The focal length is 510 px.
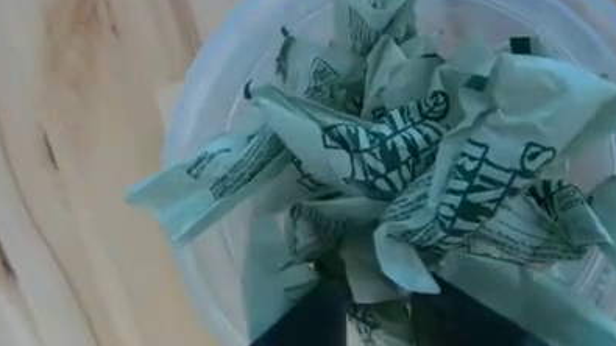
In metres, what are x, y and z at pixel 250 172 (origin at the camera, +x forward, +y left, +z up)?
(0.101, 0.011, 0.000)

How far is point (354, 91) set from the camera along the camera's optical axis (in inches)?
3.99

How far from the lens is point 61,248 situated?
186 millimetres

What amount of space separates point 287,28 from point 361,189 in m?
0.038

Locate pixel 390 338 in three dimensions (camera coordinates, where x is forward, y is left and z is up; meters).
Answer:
(0.101, -0.017, -0.034)

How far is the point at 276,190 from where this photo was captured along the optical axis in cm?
10.2

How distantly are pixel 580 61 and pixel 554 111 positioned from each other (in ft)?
0.075

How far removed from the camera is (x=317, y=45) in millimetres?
105

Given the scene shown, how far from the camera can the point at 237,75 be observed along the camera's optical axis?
0.110 metres

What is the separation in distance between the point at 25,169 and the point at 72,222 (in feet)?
0.081

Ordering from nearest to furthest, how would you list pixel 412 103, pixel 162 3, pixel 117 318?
pixel 412 103
pixel 162 3
pixel 117 318

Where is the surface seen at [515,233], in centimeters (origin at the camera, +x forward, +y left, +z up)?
(9.8, -4.2, -1.2)

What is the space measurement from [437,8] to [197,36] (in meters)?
0.085

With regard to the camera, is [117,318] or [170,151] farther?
[117,318]

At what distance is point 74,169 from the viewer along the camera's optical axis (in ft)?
0.591

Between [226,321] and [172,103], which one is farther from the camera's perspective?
[172,103]

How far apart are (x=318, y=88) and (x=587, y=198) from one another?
0.193 ft

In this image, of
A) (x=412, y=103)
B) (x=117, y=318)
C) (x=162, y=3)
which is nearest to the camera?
(x=412, y=103)

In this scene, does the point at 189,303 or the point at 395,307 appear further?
the point at 189,303

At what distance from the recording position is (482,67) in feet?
0.285

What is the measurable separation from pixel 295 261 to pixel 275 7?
5.1 centimetres

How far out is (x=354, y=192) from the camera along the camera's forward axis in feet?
0.310

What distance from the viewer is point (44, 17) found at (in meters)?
0.174
